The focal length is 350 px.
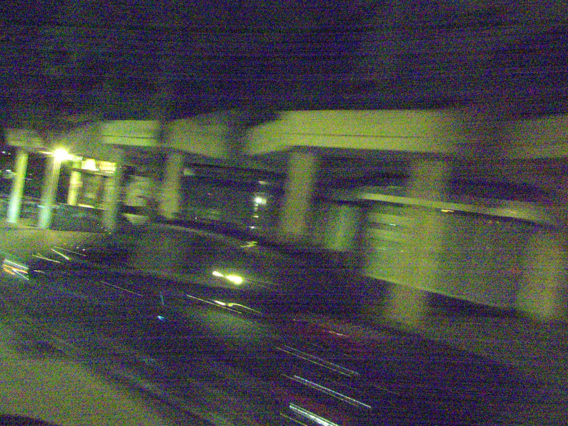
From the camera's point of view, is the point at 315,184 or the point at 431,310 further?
the point at 315,184

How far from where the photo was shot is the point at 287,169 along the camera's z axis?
974 centimetres

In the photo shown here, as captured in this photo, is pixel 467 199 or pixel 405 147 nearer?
pixel 405 147

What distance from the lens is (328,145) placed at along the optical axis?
624cm

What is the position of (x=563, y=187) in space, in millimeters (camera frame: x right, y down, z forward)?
(5445, -480, 7009)

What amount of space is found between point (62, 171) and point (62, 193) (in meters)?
3.04

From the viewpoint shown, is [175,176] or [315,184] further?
[315,184]

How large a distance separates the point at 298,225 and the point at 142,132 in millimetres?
4800

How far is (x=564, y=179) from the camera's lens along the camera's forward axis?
6987 millimetres

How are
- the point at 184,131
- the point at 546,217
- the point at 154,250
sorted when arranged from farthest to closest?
the point at 184,131
the point at 546,217
the point at 154,250

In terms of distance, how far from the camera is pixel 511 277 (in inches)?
273

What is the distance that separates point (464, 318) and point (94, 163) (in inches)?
505

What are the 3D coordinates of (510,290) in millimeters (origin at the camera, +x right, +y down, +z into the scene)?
(4408, 1450, 6936)

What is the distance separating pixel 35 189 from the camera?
56.0 feet

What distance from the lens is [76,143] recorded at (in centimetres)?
1160

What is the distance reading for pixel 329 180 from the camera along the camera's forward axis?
10.4 meters

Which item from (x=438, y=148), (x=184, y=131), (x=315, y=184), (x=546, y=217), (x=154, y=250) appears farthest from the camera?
(x=315, y=184)

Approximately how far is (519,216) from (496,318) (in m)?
1.86

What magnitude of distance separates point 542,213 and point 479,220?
1.05m

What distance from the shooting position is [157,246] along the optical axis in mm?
2745

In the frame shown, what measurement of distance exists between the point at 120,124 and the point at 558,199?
10.1m

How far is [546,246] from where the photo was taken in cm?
702

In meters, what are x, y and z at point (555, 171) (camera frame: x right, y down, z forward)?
(4.79, -0.71, 6.36)
